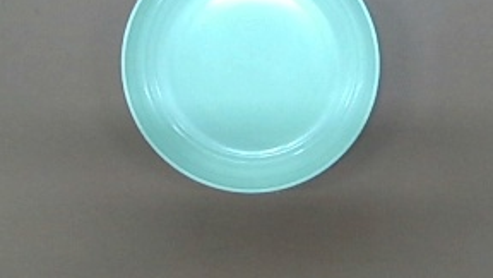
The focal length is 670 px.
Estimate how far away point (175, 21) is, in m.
0.53
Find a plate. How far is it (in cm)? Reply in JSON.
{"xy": [250, 40], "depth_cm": 52.7}
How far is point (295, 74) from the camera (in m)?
0.53
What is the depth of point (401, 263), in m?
0.54
